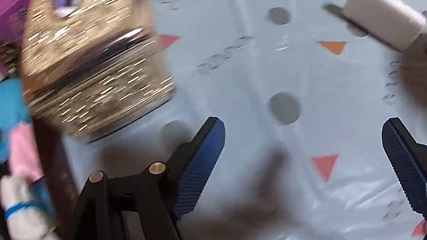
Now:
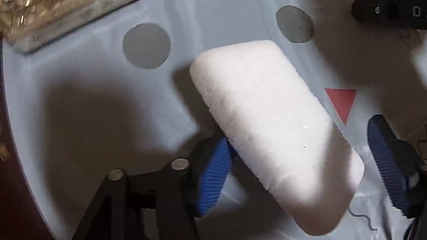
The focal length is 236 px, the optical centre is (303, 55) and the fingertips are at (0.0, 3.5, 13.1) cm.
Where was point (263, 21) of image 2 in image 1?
[257, 112]
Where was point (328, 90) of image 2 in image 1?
[313, 158]
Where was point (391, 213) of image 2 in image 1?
out of view
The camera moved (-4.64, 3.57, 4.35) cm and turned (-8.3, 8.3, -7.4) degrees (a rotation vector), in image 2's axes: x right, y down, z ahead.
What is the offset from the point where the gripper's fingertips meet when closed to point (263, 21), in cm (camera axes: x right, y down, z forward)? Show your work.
In image 1: (257, 112)
Lens distortion: small
Corrected for the turn = (257, 112) rotated by (8.3, -8.3, 7.4) degrees = (217, 70)
Parallax in y = 70 - 21 = 49 px
Pixels from centre = 70 - 55 = 15 px
Depth = (focal length * move down - pixels from centre * move ahead) / parallax = (236 * 3.57 - 15 * 4.35) / 49 = (842.52 - 65.25) / 49 = 777.27 / 49 = 15.9 cm
Right of the camera = (x - centre x) * depth / focal length = (263 - 303) * 15.9 / 236 = -2.7 cm
Down from the camera = (y - centre y) * depth / focal length = (21 - 55) * 15.9 / 236 = -2.3 cm
From the fingertips = (right, down, depth) - fingertips = (-2.7, -2.3, 15.9) - (0.0, 3.5, 13.1) = (-2.7, -5.8, 2.8) cm
Is that point where the fingertips would close? no
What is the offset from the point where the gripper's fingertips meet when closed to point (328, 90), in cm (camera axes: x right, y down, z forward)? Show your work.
In image 1: (313, 158)
Lens distortion: small
Corrected for the turn = (313, 158) rotated by (8.3, -8.3, 7.4) degrees = (268, 118)
Parallax in x = 268 - 328 = -60 px
Pixels from centre = 268 - 303 = -35 px
Depth = (focal length * move right - pixels from centre * move ahead) / parallax = (236 * (-4.64) - (-35) * 4.35) / (-60) = (-1095.04 - (-152.25)) / (-60) = -942.79 / (-60) = 15.7 cm
Right of the camera = (x - centre x) * depth / focal length = (328 - 303) * 15.7 / 236 = 1.7 cm
Down from the camera = (y - centre y) * depth / focal length = (90 - 55) * 15.7 / 236 = 2.3 cm
From the fingertips = (right, down, depth) - fingertips = (1.7, 2.3, 15.7) - (0.0, 3.5, 13.1) = (1.7, -1.2, 2.6) cm
Is that point where the fingertips would close? no
